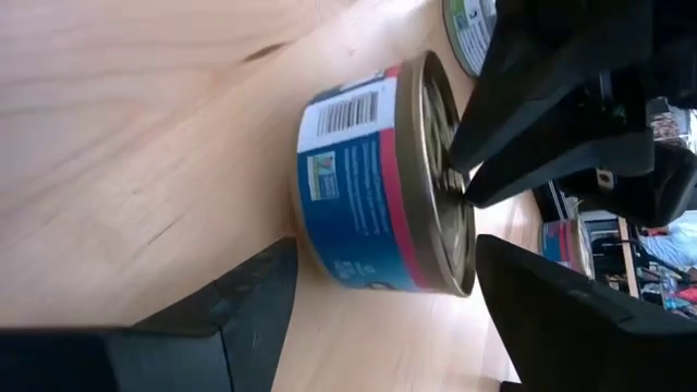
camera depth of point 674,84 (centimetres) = 14.3
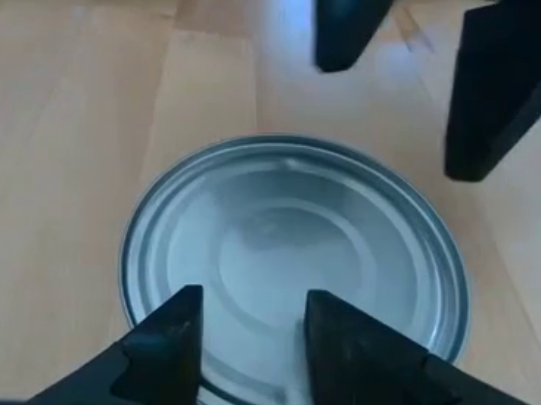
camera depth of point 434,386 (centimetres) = 6.6
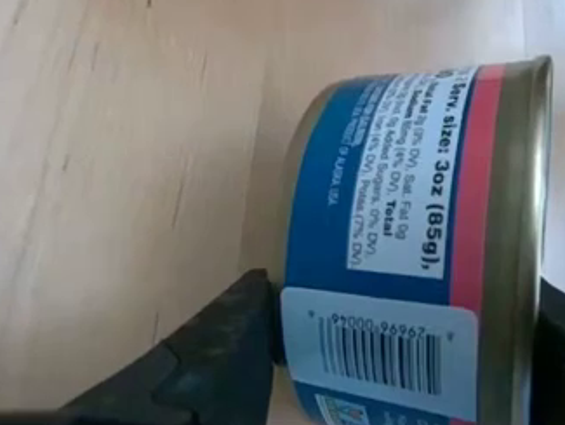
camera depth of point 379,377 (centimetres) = 8.9
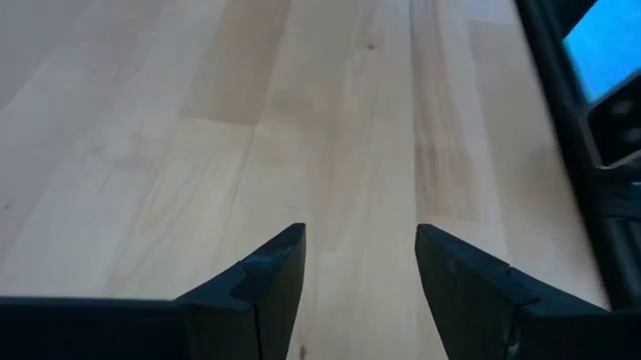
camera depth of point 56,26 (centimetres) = 21.2
